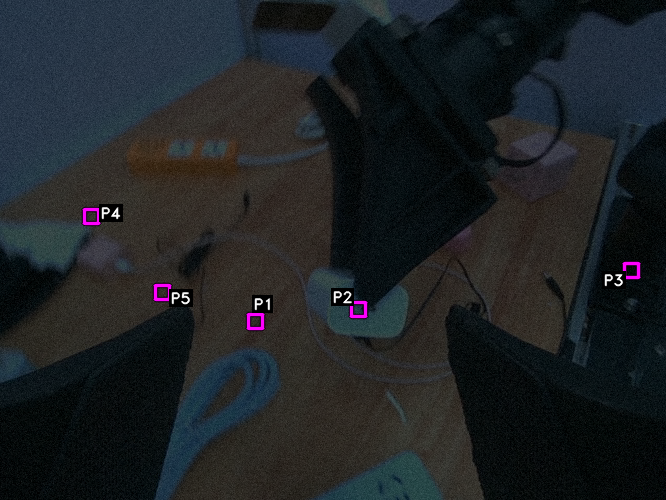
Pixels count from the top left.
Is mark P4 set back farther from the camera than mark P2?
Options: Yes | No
Yes
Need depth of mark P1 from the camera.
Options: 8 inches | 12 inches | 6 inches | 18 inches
18 inches
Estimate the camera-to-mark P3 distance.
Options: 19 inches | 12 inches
19 inches
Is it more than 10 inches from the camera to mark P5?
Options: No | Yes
Yes
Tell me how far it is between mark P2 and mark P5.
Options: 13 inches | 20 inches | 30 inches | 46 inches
13 inches
